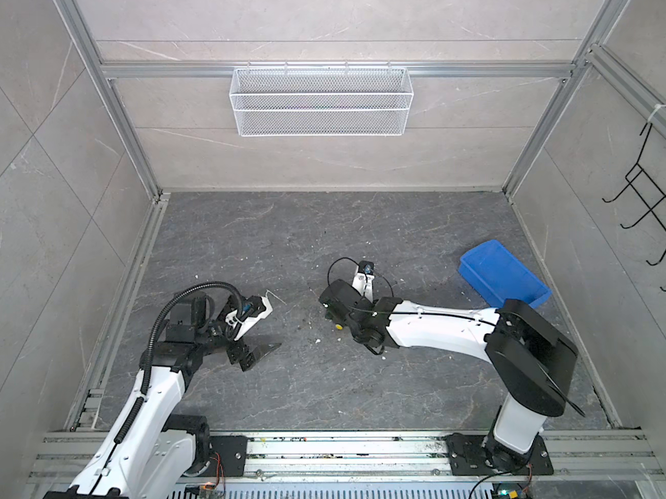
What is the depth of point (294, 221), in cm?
115.5
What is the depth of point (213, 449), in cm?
75.1
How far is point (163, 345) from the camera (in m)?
0.606
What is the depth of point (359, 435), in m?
0.783
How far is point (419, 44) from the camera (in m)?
0.908
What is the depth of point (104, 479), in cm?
42.0
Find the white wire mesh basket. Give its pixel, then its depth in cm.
(260, 108), 95.9 cm
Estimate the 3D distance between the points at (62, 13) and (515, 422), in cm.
118.4
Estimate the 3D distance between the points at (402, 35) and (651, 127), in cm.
55.0
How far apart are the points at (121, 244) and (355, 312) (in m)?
0.758
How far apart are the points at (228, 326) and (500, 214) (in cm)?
91.3
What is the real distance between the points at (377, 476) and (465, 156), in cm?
91.0
